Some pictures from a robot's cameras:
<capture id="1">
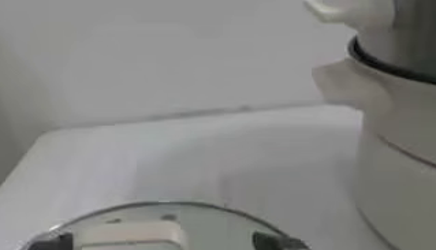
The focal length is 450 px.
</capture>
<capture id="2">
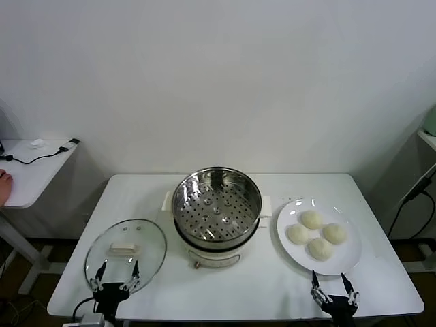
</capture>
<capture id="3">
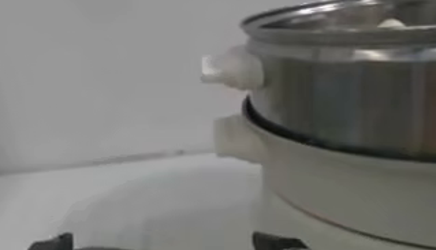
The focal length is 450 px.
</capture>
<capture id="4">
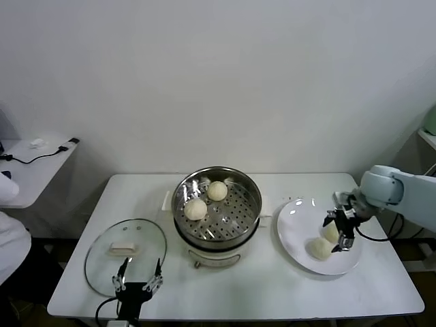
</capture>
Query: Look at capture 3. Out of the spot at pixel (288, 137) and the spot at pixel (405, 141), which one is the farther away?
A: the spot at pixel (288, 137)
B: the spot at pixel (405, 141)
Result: A
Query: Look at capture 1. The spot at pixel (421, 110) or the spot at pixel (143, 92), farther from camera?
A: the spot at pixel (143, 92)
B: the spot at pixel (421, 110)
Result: A
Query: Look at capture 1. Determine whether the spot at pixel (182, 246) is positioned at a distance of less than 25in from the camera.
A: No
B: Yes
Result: B
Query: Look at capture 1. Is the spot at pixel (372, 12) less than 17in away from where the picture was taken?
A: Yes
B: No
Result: A
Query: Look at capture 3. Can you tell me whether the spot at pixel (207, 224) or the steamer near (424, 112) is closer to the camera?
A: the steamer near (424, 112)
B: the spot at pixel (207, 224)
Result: A
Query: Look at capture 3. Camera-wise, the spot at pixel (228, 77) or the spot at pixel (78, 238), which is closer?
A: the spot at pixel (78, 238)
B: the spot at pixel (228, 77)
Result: B
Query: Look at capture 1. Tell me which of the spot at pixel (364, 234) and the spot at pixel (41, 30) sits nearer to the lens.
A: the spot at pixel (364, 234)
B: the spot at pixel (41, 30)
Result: A
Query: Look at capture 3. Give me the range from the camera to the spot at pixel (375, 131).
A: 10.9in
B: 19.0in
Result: A
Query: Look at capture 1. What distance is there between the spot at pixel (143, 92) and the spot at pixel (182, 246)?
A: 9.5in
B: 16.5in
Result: B
